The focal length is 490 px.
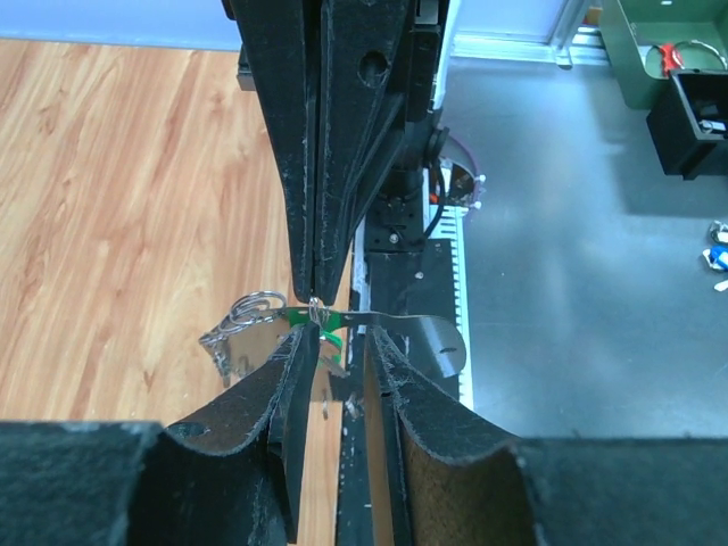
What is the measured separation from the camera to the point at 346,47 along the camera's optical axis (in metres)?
0.13

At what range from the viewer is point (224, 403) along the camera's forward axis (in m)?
0.09

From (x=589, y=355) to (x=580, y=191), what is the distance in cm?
22.3

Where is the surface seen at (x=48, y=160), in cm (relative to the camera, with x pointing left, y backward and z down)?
(41.1, -61.7, -14.6)

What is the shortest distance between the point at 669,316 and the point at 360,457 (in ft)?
1.26

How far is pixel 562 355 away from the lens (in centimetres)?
53.7

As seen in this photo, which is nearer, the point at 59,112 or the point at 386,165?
the point at 386,165

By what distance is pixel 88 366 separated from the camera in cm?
49.7

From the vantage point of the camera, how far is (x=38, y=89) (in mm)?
674

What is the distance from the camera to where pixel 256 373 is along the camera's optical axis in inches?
4.01

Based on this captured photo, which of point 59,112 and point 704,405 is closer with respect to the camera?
point 704,405

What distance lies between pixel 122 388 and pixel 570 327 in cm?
48.4

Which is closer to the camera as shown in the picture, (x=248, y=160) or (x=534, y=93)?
(x=248, y=160)

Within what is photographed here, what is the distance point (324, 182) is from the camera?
152 millimetres

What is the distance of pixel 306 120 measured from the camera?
0.478 ft

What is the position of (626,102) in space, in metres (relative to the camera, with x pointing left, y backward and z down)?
(-0.377, -0.724, -0.245)

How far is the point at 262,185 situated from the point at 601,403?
1.504 feet

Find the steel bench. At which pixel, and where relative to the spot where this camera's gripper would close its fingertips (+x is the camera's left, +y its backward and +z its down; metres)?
(601, 319), offset (-0.273, -0.411, 0.033)
